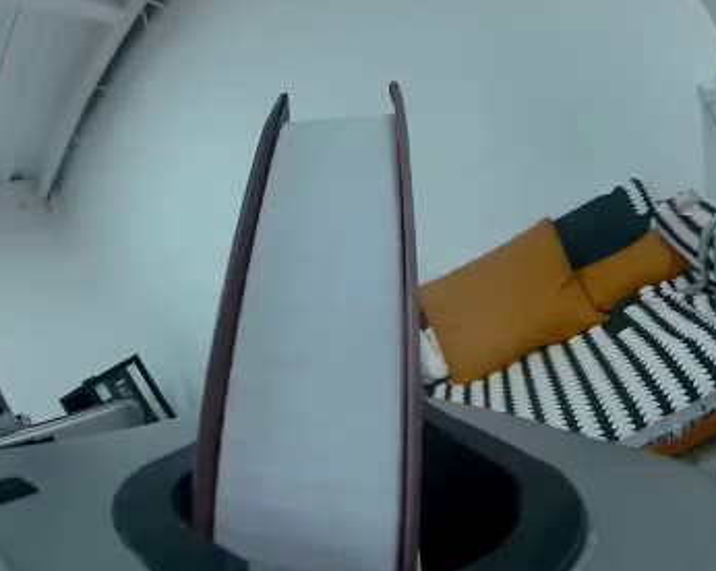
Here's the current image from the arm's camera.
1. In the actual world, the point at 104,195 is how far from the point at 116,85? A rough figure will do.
77 centimeters
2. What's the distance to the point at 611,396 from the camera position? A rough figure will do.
59 centimeters
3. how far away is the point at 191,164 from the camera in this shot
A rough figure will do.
145 centimeters
